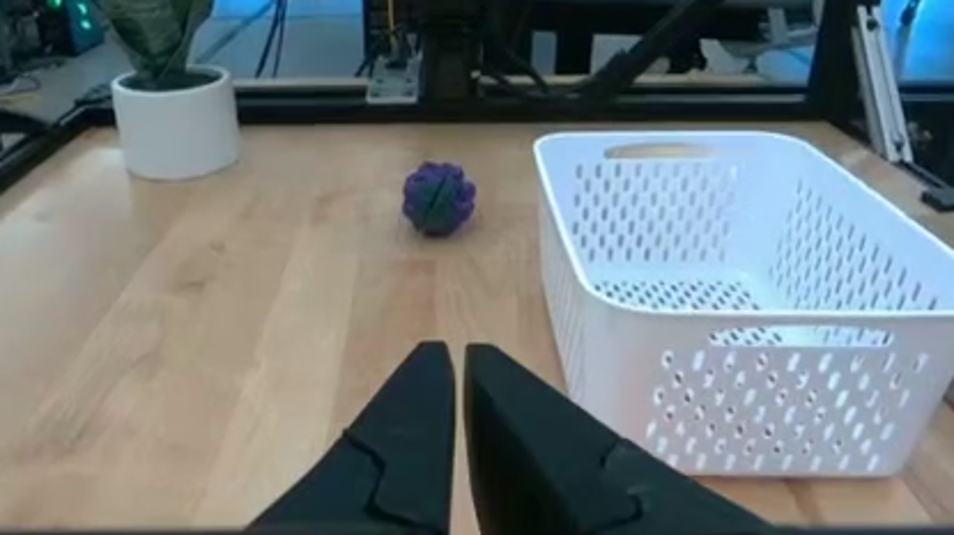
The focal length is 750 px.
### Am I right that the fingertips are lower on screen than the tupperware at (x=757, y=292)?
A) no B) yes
B

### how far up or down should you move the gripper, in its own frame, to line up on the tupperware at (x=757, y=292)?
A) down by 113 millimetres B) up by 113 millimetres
A

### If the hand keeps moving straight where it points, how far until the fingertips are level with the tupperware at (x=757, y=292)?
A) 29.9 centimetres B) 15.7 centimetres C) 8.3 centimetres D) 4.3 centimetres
A

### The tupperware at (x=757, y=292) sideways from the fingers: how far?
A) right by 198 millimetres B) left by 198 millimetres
A

